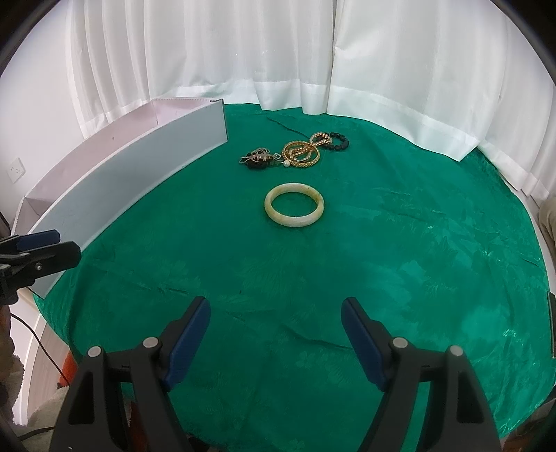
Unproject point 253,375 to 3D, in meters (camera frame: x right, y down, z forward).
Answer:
(-0.019, 0.113, 0.153)

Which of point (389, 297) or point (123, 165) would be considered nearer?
point (389, 297)

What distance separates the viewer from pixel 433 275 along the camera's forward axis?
0.20 meters

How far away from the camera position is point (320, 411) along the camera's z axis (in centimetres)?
13.1

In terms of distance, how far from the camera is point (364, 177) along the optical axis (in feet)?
1.04

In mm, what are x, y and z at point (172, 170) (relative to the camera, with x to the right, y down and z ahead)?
(-184, -125, 335)

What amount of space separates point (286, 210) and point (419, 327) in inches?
8.35

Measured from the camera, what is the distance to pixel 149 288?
201mm

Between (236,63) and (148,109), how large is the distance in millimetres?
290

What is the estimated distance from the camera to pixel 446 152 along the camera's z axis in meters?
0.39

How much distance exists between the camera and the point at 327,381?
147 mm

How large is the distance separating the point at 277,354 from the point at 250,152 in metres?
0.33

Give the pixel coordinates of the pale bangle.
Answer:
(294, 204)

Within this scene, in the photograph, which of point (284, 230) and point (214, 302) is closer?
point (214, 302)

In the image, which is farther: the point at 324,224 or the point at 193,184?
the point at 193,184

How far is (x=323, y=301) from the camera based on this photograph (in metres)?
0.19

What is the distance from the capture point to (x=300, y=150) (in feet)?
1.19

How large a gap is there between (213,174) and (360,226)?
0.24 m

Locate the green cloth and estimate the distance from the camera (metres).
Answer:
(417,261), 0.214 metres
